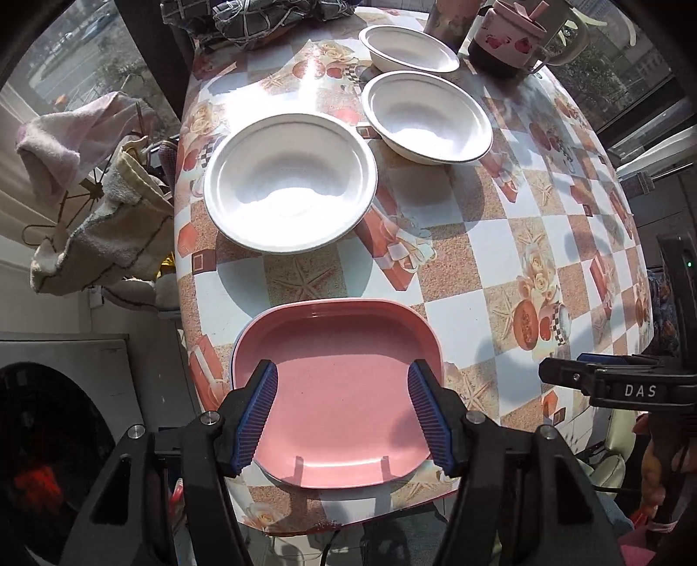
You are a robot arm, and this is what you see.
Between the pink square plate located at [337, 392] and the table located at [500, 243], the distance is 21 cm.
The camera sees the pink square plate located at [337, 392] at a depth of 19 cm.
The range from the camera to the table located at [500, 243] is 23 cm.
